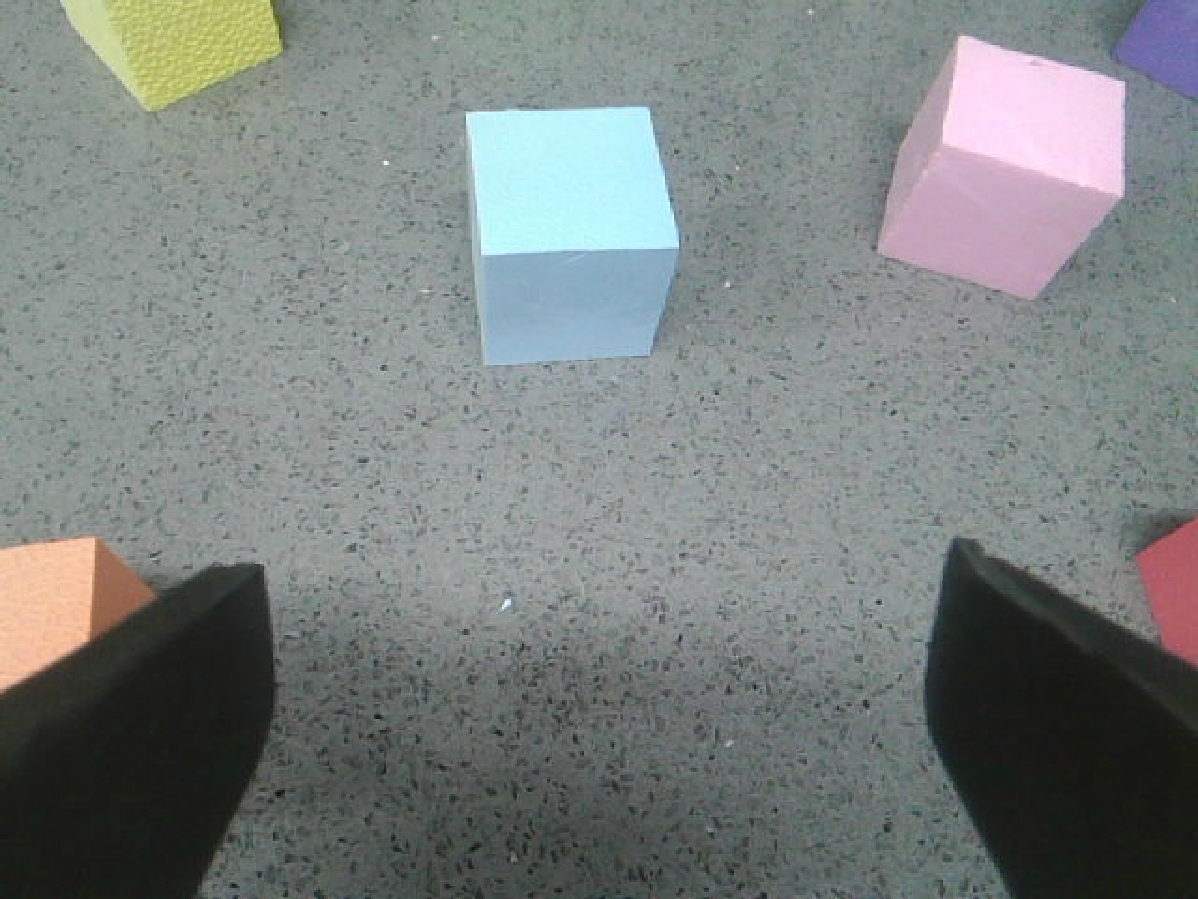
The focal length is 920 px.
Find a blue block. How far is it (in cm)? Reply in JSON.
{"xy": [571, 216], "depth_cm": 27.8}
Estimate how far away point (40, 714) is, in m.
0.066
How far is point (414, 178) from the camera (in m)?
0.358
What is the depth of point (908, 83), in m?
0.414
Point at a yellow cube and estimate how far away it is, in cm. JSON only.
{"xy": [169, 47], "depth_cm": 34.7}
